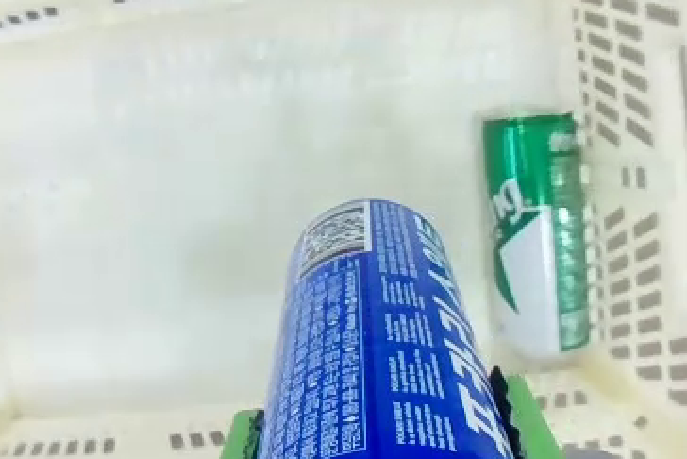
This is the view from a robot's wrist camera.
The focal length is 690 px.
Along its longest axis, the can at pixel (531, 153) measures 13 cm.
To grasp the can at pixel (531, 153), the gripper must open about 5 cm.
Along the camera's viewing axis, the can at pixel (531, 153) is 34 cm out.
